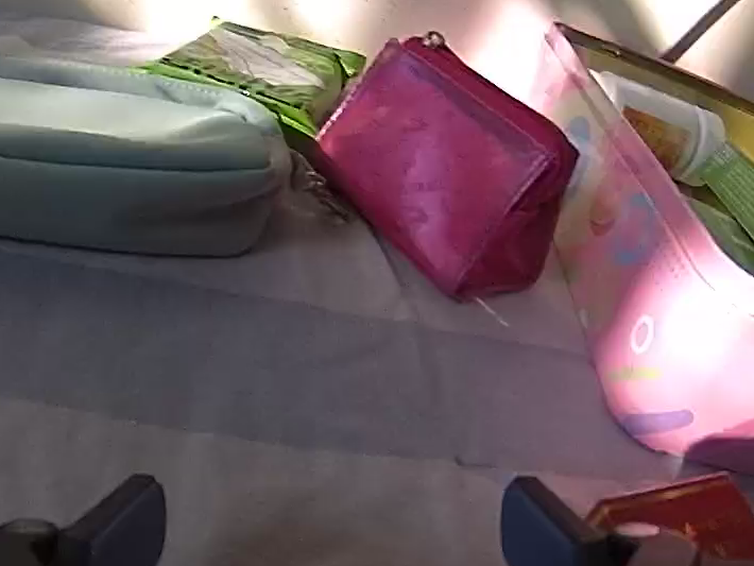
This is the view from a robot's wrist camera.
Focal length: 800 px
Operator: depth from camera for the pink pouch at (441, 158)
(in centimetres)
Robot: 29.2 cm
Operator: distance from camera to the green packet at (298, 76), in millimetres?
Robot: 370 mm
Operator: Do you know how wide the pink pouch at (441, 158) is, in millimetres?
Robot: 71 mm
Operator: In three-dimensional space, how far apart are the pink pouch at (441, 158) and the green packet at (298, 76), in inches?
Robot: 4.4 in
